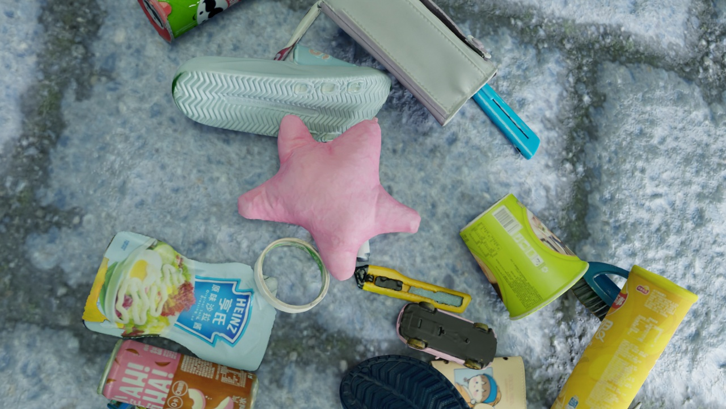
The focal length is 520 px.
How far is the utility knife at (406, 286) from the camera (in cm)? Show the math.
Edges: (354, 273), (470, 302)
Real span across the line of sight ≈ 14.4 cm
Span in the image = √((470 - 354)² + (302 - 273)²) = 120 px
Distance = focal length × real span / span in the image = 520 × 14.4 / 120 = 62.4 cm
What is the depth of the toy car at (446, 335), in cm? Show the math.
Edges: (397, 317), (495, 354)
Real span across the line of sight ≈ 12.3 cm
Span in the image = √((495 - 397)² + (354 - 317)²) = 105 px
Distance = focal length × real span / span in the image = 520 × 12.3 / 105 = 60.9 cm
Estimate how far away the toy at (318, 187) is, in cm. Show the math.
Edges: (278, 134), (418, 229)
Real span across the line of sight ≈ 19.0 cm
Span in the image = √((418 - 278)² + (229 - 134)²) = 169 px
Distance = focal length × real span / span in the image = 520 × 19.0 / 169 = 58.5 cm
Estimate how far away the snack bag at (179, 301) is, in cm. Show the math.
Edges: (96, 276), (273, 327)
Real span across the line of sight ≈ 19.9 cm
Span in the image = √((273 - 96)² + (327 - 276)²) = 184 px
Distance = focal length × real span / span in the image = 520 × 19.9 / 184 = 56.2 cm
